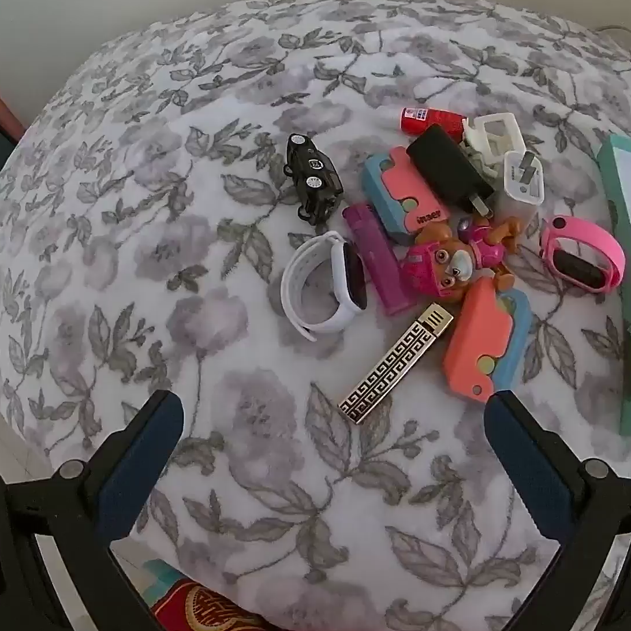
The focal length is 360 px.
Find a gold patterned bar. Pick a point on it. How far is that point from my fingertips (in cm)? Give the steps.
Where the fingertips would meet: at (331, 384), depth ≈ 13.1 cm
Gold patterned bar: at (435, 321), depth ≈ 19.0 cm
Ahead = object depth - fingertip depth = 19.0 - 13.1 = 5.9 cm
Right of the fingertips ≈ 5.7 cm
Down from the fingertips ≈ -1.8 cm
Distance = sqrt(ahead^2 + right^2 + down^2) = sqrt(5.9^2 + 5.7^2 + (-1.8)^2) = 8.4 cm
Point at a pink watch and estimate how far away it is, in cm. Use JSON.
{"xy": [579, 271], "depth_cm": 19.3}
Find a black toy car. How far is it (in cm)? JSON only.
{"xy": [319, 187], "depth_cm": 22.1}
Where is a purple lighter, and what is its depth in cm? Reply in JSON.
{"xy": [370, 237], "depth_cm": 22.7}
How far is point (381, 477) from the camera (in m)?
0.181
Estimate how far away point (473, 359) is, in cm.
17.8
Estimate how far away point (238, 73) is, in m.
0.343
